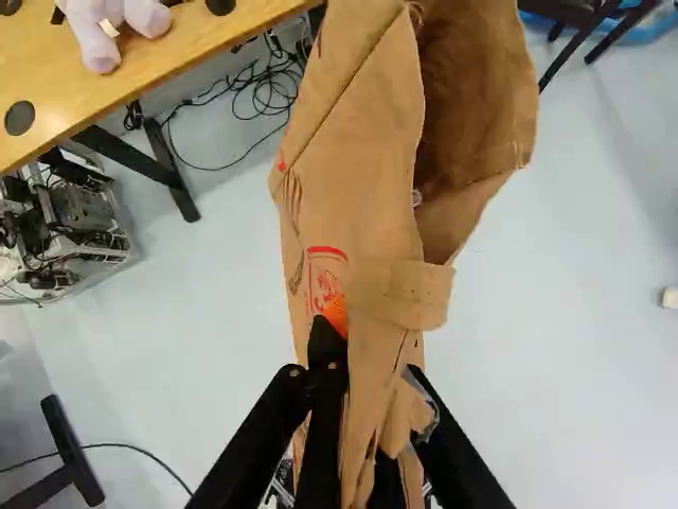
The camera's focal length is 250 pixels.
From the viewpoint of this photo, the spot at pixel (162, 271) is 124.8 cm away.
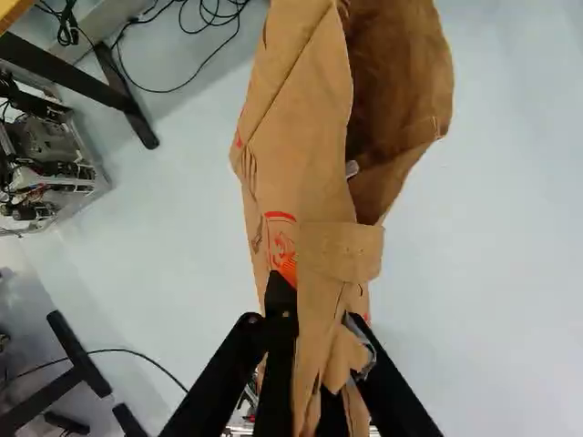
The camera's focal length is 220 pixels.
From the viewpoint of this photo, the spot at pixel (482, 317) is 107.8 cm away.
